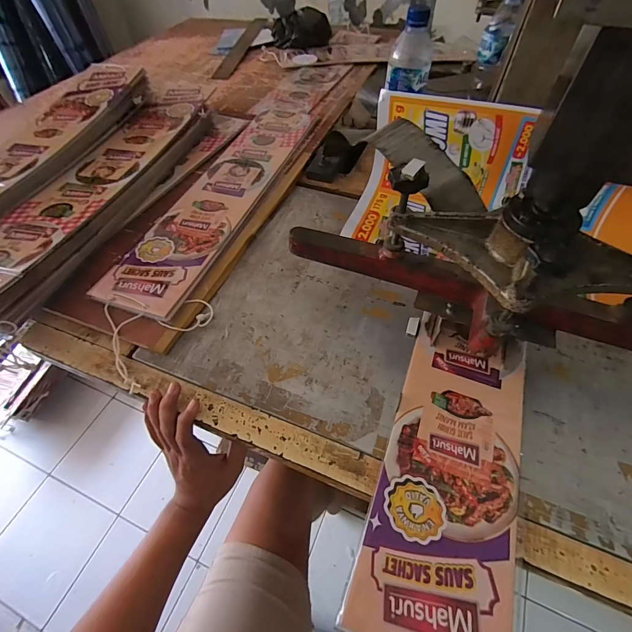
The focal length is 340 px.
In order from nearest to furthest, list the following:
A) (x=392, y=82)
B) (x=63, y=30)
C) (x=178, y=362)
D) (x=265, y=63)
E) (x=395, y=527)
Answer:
1. (x=395, y=527)
2. (x=178, y=362)
3. (x=392, y=82)
4. (x=265, y=63)
5. (x=63, y=30)

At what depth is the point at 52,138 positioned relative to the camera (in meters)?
0.58

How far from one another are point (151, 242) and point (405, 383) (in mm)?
417

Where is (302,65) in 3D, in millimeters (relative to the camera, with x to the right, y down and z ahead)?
(-35, -670, 916)

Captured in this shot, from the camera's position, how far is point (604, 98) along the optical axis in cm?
20.6

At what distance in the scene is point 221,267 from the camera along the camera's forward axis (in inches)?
19.47

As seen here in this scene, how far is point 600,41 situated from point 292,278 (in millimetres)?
373

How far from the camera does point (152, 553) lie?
1.305 ft

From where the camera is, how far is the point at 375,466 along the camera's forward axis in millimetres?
347

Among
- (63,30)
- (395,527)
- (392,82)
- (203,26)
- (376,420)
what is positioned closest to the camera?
(395,527)

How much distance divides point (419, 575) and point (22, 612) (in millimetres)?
1329

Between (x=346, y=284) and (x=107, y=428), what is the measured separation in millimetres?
1197

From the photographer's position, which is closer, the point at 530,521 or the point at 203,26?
the point at 530,521

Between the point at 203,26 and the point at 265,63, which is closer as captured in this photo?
the point at 265,63

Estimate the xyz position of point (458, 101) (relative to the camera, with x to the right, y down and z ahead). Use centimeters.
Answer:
(20.7, -30.9, 49.5)

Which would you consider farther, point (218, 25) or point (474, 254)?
point (218, 25)

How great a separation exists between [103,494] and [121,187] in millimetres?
1085

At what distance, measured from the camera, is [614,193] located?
0.49m

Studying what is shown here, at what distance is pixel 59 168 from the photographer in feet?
1.84

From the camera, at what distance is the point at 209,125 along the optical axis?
715mm

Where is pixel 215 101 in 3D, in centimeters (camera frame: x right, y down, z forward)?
(-24.4, -51.9, 82.9)

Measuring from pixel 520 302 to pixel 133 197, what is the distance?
569mm

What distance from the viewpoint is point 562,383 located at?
0.40 m
